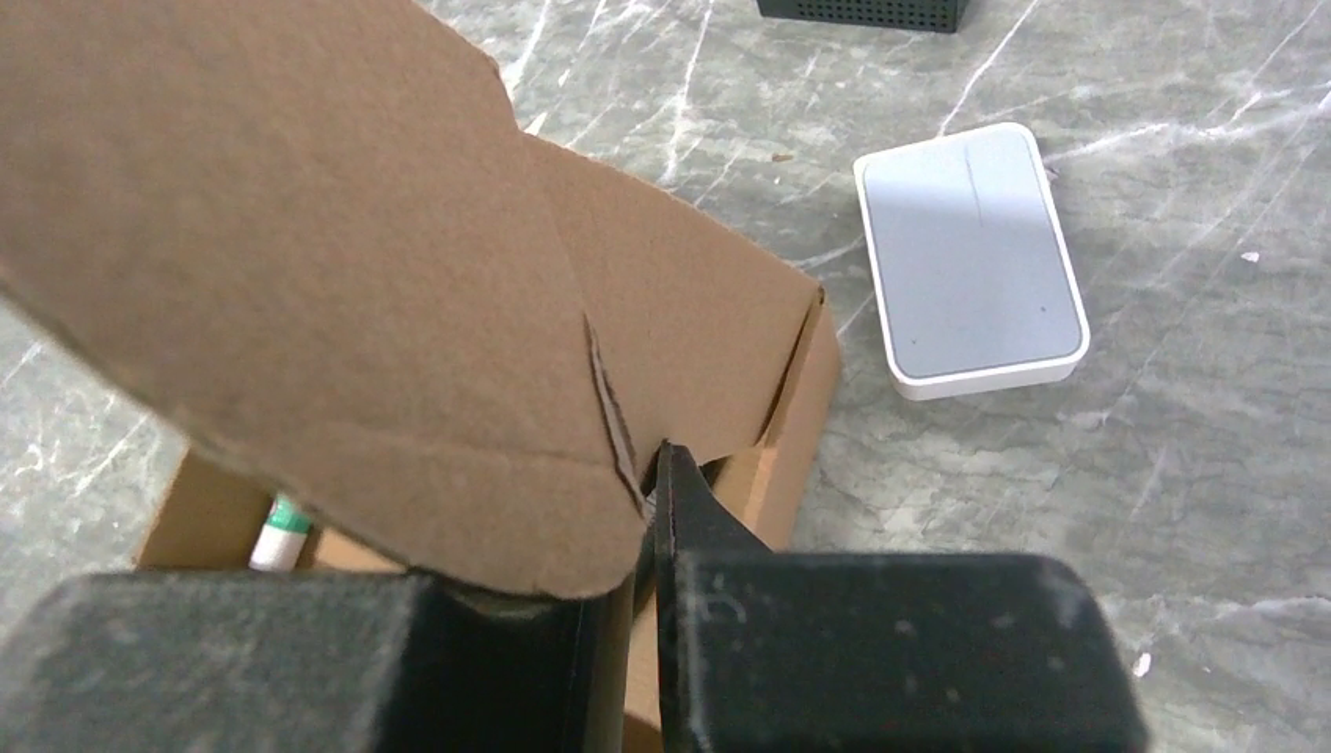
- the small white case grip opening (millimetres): 69
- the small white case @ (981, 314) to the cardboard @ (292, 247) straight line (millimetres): 246
